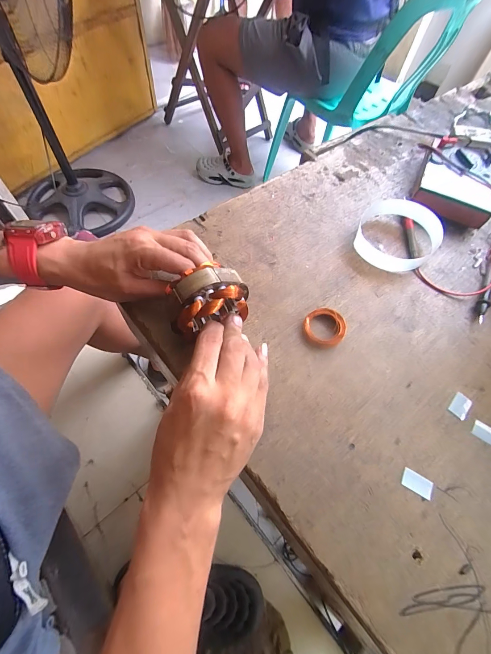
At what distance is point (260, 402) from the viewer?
0.802ft

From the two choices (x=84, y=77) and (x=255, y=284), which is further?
(x=84, y=77)

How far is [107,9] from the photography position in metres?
1.20

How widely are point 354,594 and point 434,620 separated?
0.06 metres

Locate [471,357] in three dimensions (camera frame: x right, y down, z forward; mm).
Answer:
(242, 33, 319)

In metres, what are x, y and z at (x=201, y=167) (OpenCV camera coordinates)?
(-0.212, -0.763, 1.415)

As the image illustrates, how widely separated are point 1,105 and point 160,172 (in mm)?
616

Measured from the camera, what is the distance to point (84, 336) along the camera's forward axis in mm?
503

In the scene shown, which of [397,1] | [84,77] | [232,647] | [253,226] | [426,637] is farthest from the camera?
[84,77]

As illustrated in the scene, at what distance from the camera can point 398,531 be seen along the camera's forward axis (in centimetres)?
23.8

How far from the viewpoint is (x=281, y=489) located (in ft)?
0.81

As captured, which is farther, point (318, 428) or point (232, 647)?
point (232, 647)

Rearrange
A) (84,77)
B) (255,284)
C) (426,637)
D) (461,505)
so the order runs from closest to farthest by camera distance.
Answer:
(426,637) < (461,505) < (255,284) < (84,77)

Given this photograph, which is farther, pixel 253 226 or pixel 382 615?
pixel 253 226

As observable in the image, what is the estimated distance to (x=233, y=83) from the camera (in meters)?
1.11

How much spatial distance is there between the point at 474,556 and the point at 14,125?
175.8 cm

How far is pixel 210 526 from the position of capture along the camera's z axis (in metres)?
0.21

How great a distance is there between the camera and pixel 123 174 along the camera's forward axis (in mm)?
1476

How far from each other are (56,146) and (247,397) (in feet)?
4.38

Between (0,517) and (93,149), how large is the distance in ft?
5.33

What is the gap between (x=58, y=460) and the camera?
41.6cm

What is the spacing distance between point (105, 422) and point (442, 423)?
0.70 meters

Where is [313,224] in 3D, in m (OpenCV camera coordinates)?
(0.092, -0.139, 0.401)
